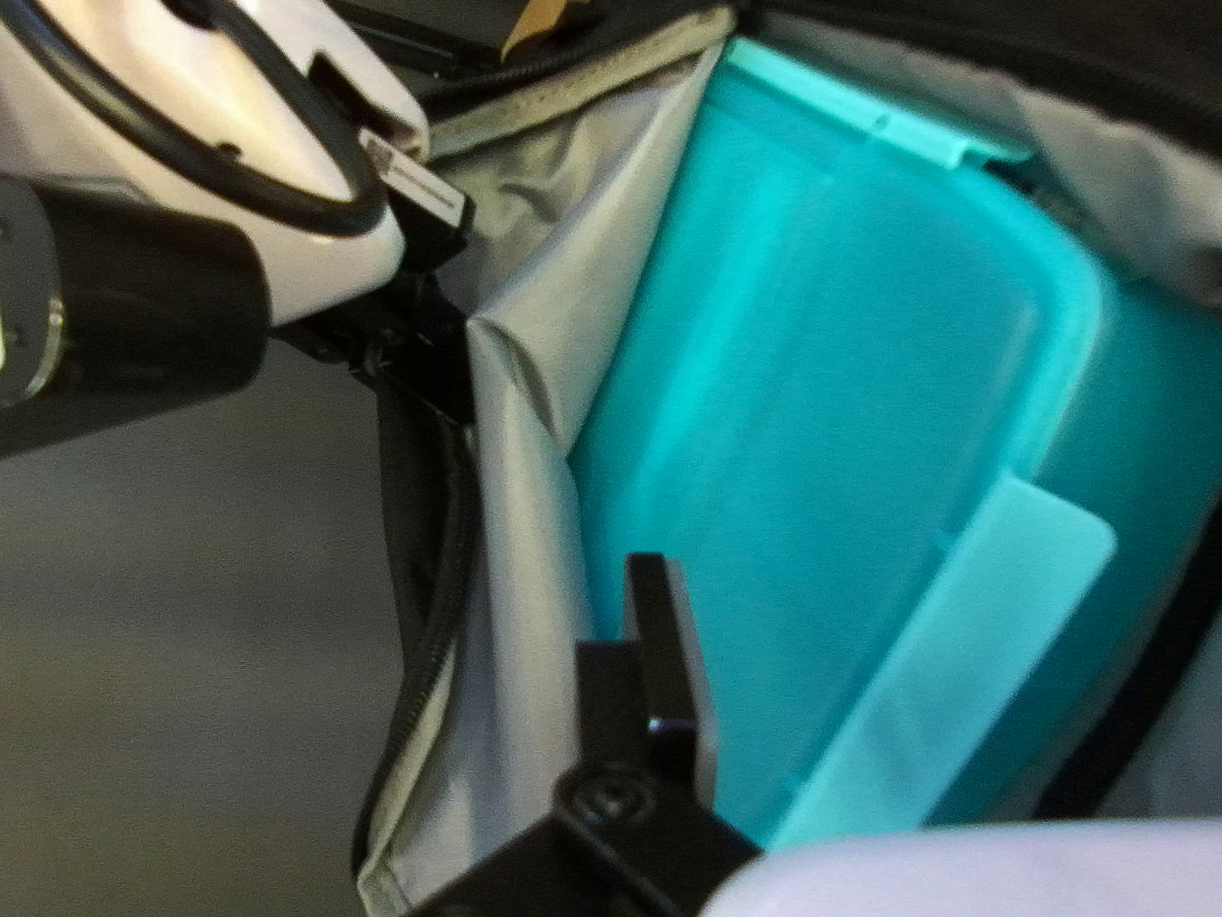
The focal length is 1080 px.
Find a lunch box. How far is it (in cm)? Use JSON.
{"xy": [853, 369], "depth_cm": 24.1}
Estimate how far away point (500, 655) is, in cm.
28.1
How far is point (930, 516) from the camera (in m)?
0.217
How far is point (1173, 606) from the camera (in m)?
0.223
